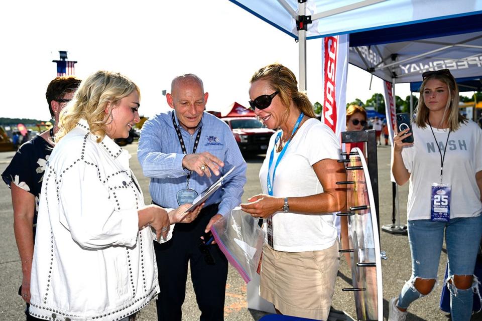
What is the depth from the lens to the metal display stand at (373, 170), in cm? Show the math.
Edge pixels: (373, 129), (379, 228)
Physical size parallel to the image plane ≈ 31.1 cm
Apparent size = sqrt((379 - 373)^2 + (228 - 129)^2) = 99 px
Focal length ≈ 380 px
Distance from the camera = focal length * physical size / apparent size = 380 * 31.1 / 99 = 119.4 cm
